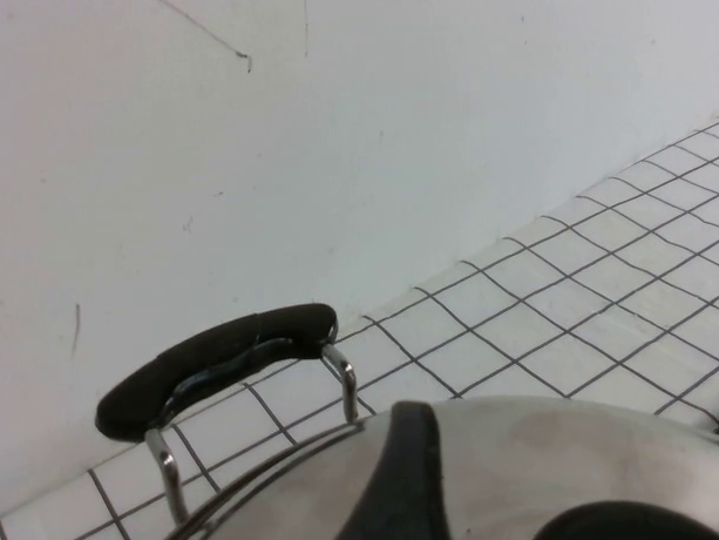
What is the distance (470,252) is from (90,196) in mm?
320

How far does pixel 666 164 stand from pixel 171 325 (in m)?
0.522

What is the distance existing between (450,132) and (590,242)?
17.8 centimetres

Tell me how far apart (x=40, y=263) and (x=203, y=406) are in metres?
0.143

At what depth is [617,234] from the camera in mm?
595

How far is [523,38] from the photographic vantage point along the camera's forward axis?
486 mm

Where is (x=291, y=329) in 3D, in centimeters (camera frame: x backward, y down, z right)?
(-24.1, 2.0, -2.3)

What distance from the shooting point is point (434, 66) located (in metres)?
0.443

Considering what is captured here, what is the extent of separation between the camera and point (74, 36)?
0.299 m

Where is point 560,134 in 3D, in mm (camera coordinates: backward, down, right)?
(-576, -109, 161)

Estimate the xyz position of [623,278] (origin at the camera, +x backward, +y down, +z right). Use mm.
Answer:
(-541, 7, 200)

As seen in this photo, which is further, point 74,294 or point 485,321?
point 485,321

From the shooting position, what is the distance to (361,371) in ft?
1.511

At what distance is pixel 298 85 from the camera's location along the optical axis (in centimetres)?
38.5

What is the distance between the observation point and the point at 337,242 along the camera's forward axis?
0.468m

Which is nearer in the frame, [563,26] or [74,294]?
[74,294]

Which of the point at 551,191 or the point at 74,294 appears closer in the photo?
the point at 74,294

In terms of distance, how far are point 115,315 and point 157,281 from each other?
2.8 cm

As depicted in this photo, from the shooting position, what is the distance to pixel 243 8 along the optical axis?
343mm

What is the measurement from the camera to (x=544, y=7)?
0.483 metres

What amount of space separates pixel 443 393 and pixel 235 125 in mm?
205
